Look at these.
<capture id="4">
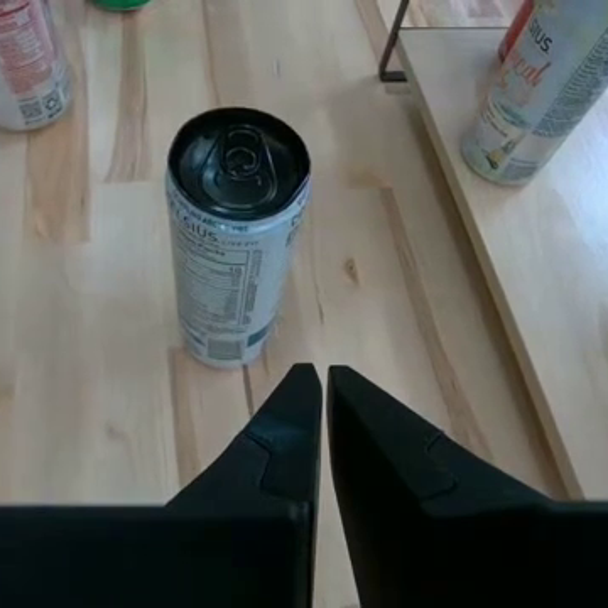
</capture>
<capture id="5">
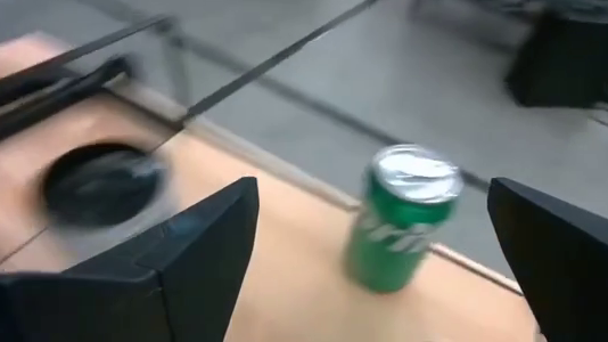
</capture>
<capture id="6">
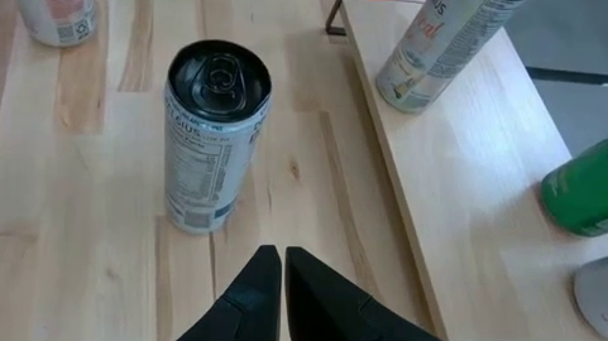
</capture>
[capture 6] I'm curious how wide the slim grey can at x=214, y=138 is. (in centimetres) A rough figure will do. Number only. 5
